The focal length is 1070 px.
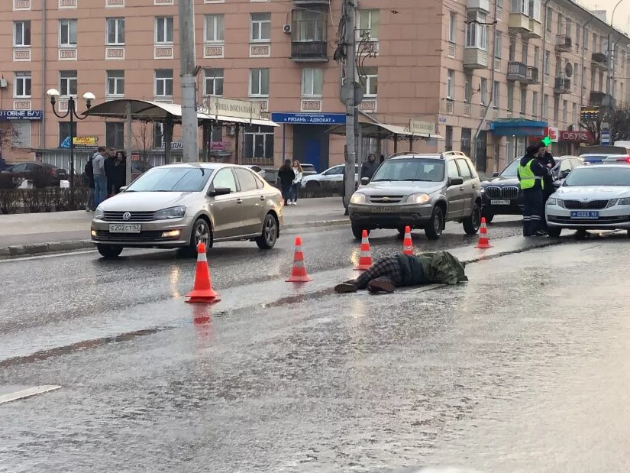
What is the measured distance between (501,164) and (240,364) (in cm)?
5716

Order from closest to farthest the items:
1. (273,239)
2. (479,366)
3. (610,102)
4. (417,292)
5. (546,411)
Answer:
(546,411)
(479,366)
(417,292)
(273,239)
(610,102)

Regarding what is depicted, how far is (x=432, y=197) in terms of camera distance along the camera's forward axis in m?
21.1

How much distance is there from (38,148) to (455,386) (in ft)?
186

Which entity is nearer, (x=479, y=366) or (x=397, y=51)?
(x=479, y=366)

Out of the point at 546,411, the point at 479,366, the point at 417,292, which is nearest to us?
the point at 546,411

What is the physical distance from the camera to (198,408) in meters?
6.32

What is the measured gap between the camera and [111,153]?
28.6 metres

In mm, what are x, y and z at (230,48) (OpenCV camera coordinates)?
(-4586, -10165, 57994)

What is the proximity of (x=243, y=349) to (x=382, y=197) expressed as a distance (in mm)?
12811

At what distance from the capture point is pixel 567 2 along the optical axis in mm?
73498

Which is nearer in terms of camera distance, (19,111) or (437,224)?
(437,224)

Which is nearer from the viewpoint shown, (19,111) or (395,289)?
(395,289)

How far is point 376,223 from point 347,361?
13282mm

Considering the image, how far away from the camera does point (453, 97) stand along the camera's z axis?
187 ft

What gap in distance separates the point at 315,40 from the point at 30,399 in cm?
5080

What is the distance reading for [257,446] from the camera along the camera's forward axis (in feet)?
17.7

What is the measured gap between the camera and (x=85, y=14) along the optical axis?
196 ft

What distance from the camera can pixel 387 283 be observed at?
1230cm

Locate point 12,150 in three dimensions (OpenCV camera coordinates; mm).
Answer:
(-17272, -4928, 61292)

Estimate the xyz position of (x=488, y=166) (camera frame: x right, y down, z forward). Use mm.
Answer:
(10034, -4022, 61877)

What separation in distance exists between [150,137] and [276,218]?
41.1 m

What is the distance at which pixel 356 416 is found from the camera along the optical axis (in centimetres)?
608
